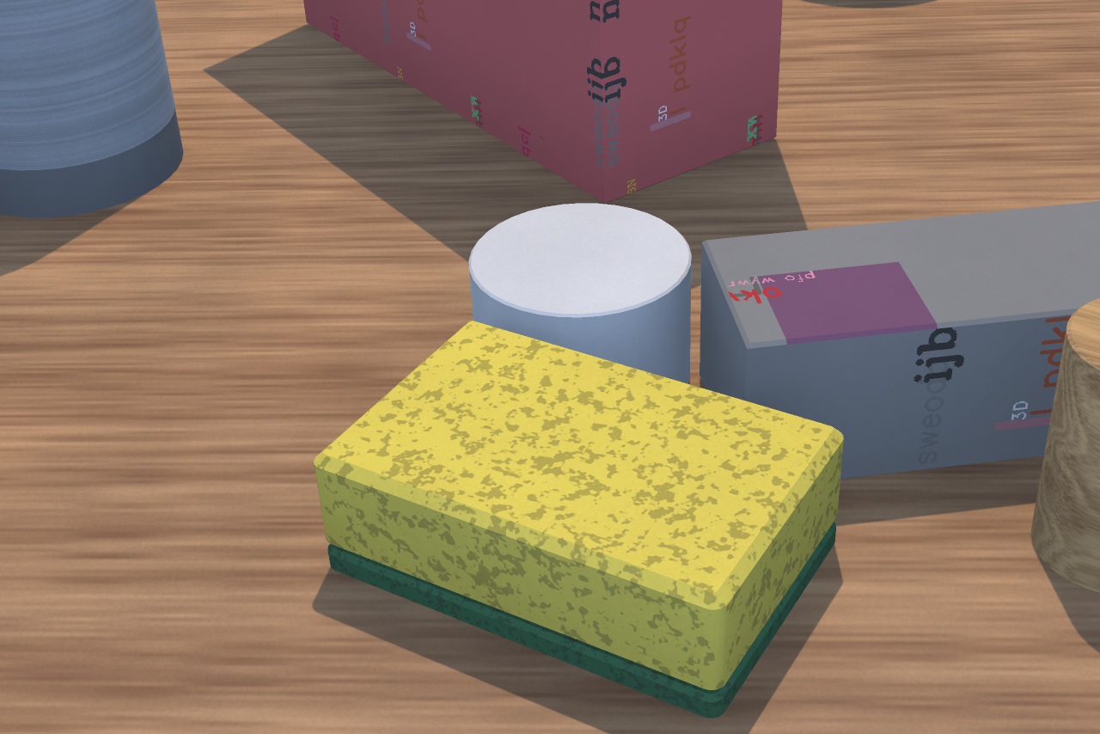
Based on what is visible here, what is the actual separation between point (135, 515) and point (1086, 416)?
192 millimetres

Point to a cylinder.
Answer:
(589,284)

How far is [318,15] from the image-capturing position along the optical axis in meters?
0.540

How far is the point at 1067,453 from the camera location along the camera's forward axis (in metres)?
0.287

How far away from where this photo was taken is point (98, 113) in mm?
428

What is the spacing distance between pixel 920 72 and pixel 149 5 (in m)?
0.239

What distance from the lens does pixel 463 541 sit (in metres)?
0.283

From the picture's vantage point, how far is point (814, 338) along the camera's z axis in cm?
30.6

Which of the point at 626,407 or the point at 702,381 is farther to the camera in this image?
the point at 702,381

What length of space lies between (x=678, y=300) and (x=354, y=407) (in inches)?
3.11

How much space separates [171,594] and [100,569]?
0.018 metres

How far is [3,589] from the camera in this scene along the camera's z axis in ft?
1.018

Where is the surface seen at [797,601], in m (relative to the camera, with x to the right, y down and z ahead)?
(0.048, 0.045, 0.298)

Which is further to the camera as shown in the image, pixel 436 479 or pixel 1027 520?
pixel 1027 520

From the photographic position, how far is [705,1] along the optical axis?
0.420 m

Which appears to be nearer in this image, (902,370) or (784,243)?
(902,370)

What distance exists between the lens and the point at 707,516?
0.903 feet

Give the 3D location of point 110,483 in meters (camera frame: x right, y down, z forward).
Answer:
(-0.096, 0.025, 0.337)
